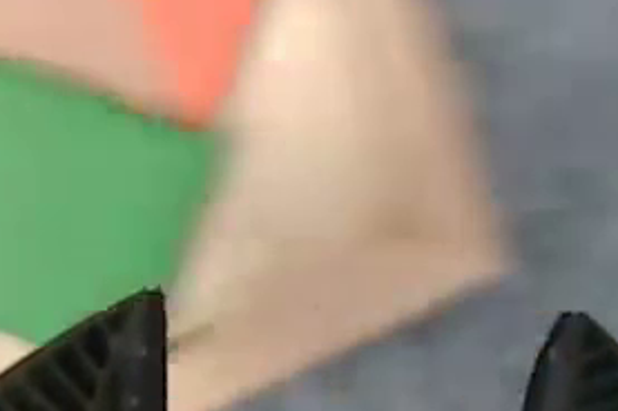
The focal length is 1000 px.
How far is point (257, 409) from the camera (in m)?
0.158
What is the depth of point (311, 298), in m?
0.151
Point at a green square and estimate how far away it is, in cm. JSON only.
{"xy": [47, 213], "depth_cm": 14.2}
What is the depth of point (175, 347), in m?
0.149
